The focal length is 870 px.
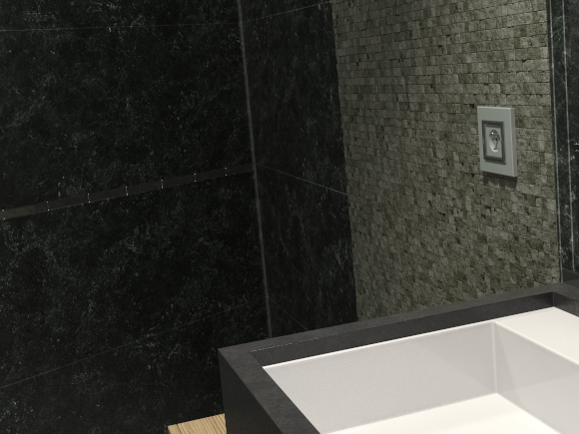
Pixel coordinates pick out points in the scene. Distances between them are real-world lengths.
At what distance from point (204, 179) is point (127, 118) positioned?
40 cm

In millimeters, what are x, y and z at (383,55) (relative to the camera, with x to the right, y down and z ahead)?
(232, -397, 2119)

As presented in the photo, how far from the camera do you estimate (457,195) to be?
1.84m

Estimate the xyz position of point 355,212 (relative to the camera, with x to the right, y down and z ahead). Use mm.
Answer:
(189, -14, 2460)

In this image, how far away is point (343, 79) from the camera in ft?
7.86

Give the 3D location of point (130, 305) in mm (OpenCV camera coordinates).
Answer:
(-556, 311, 3137)

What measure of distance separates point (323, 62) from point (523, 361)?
1.40m

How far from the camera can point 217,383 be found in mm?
3437

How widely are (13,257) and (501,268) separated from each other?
1.70m

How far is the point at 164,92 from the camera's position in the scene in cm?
317

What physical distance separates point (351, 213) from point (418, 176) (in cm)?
49

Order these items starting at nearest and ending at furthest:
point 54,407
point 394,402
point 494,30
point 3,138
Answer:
point 394,402, point 494,30, point 3,138, point 54,407

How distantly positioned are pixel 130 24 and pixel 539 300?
2036 millimetres

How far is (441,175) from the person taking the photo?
190cm

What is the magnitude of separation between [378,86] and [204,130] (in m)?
1.26

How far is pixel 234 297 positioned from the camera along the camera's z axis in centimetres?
346

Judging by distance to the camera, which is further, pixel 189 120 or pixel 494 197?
pixel 189 120

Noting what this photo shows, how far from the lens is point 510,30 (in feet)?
5.09

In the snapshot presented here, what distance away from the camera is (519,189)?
160cm

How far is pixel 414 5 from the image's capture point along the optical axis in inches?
75.2

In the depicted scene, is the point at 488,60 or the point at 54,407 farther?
the point at 54,407

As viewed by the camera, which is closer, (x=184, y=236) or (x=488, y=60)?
(x=488, y=60)

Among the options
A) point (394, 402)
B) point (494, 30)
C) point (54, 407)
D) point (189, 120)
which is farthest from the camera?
point (189, 120)
